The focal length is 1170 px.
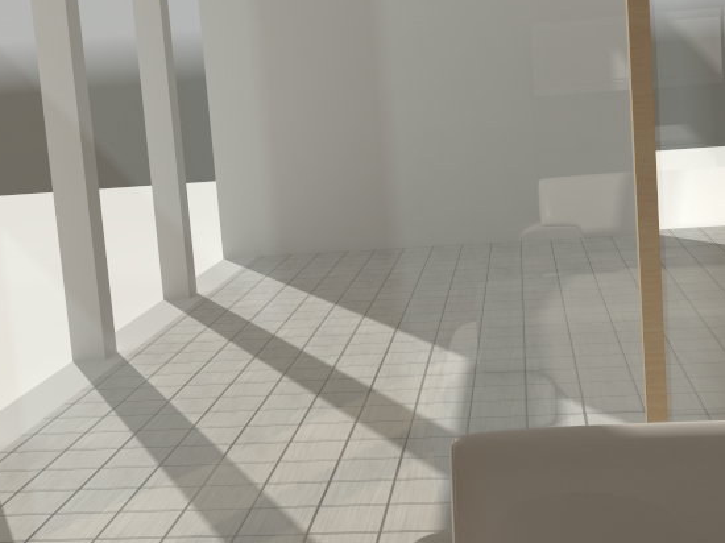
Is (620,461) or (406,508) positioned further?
(406,508)

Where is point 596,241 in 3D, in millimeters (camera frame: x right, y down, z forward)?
(576, -73, 2878)

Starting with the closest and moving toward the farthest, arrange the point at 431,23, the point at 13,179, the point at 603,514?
the point at 603,514 < the point at 431,23 < the point at 13,179

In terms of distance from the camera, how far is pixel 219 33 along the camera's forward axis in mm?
2904

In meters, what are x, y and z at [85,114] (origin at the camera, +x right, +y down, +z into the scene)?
(-0.71, -0.40, 2.99)

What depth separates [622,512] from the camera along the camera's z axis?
2.08 meters

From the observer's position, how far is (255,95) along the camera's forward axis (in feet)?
9.58

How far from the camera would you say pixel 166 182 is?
118 inches

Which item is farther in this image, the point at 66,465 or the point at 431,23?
the point at 66,465

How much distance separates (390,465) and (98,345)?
83 cm

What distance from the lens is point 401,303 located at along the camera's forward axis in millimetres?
2968

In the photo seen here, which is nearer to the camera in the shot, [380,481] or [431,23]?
[431,23]

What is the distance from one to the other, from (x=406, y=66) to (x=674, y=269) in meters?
0.82

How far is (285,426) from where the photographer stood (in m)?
3.06

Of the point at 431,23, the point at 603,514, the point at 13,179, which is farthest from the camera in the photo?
the point at 13,179

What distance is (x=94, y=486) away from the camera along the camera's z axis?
3164 millimetres

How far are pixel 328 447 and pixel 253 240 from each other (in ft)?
1.89

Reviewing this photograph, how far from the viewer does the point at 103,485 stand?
3160 millimetres

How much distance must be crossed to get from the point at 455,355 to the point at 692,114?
829 millimetres

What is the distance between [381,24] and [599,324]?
0.92 metres

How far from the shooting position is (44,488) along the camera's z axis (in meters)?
3.19

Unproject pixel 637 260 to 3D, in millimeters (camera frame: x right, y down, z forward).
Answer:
(675, -28, 2873)

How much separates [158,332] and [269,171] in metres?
0.52
